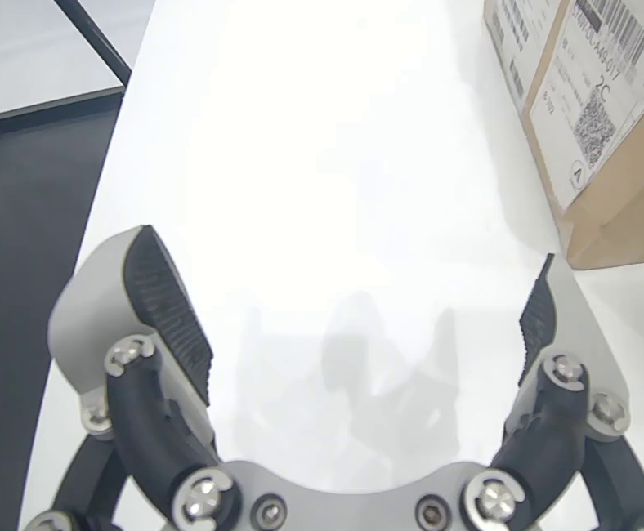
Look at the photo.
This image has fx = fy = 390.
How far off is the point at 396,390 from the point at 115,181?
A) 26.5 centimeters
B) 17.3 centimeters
A
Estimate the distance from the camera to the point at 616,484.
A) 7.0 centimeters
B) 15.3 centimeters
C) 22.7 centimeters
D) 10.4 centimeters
A
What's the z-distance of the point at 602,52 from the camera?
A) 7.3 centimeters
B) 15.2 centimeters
B
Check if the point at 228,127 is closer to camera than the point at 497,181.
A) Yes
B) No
B
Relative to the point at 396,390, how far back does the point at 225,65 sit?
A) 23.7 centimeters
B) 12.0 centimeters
B
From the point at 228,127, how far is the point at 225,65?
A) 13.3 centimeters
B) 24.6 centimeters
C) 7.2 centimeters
C
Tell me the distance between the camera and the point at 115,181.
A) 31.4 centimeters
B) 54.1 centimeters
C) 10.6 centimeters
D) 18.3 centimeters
A
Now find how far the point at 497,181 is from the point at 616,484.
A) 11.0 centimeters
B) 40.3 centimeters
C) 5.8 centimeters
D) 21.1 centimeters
D
